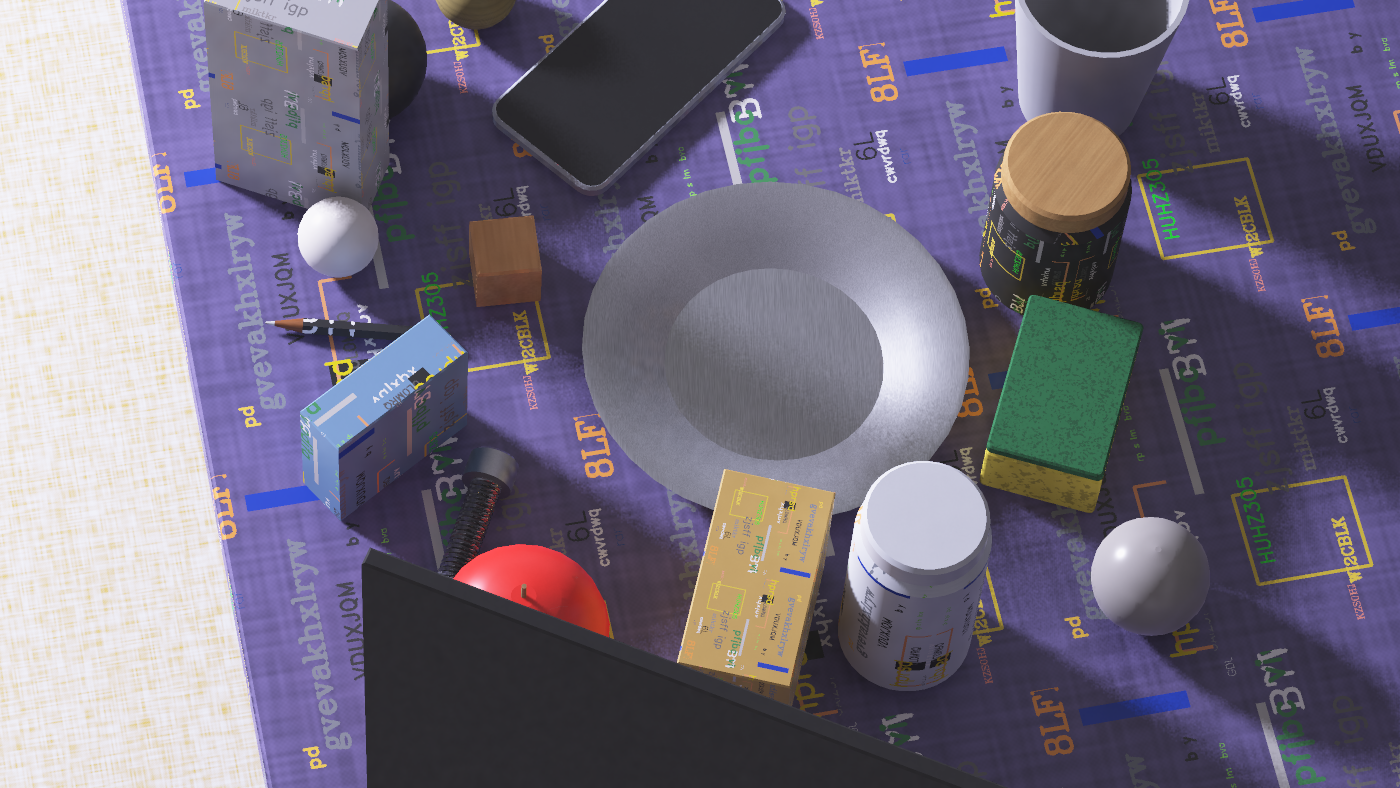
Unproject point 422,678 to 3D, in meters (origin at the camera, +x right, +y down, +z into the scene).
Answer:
(-0.108, 0.111, 1.923)

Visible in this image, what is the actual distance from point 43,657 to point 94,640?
34 millimetres

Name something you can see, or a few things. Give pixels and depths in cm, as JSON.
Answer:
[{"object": "ball", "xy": [338, 237], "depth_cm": 242.1}]

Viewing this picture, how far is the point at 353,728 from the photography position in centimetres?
233.6

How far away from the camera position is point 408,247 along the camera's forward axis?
2463mm

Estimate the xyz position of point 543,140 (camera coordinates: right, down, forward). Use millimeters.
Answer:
(-79, -127, 2487)

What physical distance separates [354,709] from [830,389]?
288 millimetres

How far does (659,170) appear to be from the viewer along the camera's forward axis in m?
2.492

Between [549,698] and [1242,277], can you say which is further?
[1242,277]

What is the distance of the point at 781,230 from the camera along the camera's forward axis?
2465 mm

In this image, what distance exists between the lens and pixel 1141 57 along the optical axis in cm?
242.1

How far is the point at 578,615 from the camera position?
2.294 meters

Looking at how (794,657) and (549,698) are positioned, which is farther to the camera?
(794,657)

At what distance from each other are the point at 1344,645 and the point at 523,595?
40.4cm

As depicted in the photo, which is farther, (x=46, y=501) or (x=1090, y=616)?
(x=46, y=501)

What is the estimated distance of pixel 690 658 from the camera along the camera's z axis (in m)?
2.275

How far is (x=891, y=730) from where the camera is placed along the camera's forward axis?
2.349 m

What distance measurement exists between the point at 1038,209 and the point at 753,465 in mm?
186
